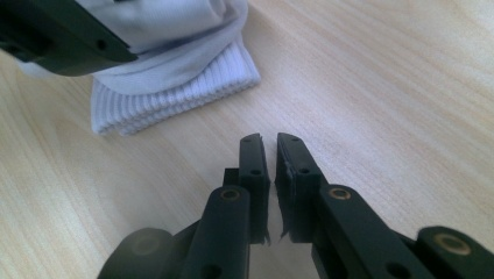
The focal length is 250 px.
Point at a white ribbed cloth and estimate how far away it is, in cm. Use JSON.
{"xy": [126, 113], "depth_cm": 11.5}
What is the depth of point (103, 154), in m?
0.126
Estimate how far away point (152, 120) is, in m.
0.122
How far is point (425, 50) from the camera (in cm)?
11.8
